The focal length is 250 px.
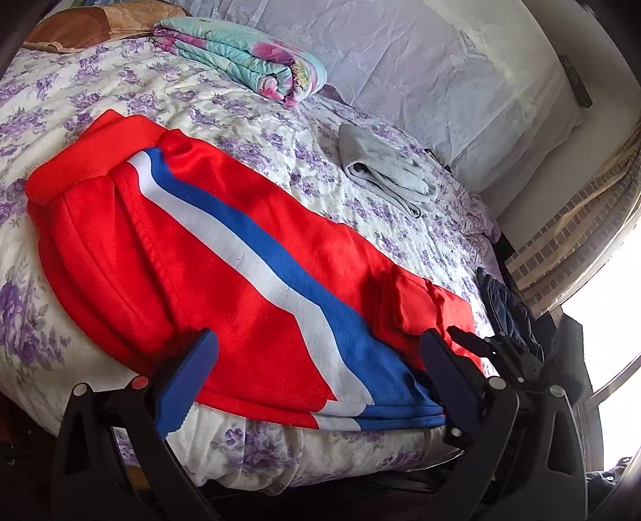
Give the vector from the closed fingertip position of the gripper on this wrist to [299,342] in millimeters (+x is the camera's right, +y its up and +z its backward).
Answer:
(-12, -15, -18)

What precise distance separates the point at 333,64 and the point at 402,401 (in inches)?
38.26

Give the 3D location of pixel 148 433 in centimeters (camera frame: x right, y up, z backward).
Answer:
(-4.5, -4.5, -4.1)

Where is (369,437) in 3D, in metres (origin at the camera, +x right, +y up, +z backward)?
(0.038, -0.129, -0.145)

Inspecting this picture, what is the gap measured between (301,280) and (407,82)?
2.986ft

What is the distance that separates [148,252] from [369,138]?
1.734ft

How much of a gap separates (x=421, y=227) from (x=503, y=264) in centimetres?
65.7

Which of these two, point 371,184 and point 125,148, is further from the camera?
point 371,184

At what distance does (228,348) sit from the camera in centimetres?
11.7

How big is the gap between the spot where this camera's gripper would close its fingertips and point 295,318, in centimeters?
3.0

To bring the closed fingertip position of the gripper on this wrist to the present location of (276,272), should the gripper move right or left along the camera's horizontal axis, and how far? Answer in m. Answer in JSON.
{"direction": "left", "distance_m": 0.028}

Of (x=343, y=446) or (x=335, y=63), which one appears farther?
(x=335, y=63)

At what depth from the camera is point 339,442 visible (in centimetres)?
13.3

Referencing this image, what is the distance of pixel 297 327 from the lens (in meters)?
0.154

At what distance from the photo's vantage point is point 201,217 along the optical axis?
0.133 m

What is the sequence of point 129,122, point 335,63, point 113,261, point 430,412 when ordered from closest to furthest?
point 113,261 < point 129,122 < point 430,412 < point 335,63

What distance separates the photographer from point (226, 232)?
14.0 centimetres

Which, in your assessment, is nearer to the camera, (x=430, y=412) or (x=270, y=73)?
(x=430, y=412)

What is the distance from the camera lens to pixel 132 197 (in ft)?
0.327

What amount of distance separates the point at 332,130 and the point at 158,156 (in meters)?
0.556

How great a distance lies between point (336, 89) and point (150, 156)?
878 mm

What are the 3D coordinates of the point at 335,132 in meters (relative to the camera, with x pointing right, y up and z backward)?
(0.044, 0.352, -0.599)

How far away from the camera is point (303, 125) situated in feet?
1.462

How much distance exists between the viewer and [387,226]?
396 millimetres

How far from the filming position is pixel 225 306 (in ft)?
0.416

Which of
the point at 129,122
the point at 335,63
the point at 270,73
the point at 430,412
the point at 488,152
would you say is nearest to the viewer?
the point at 129,122

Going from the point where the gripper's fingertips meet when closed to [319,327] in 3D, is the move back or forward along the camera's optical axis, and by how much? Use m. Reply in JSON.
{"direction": "forward", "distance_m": 0.035}
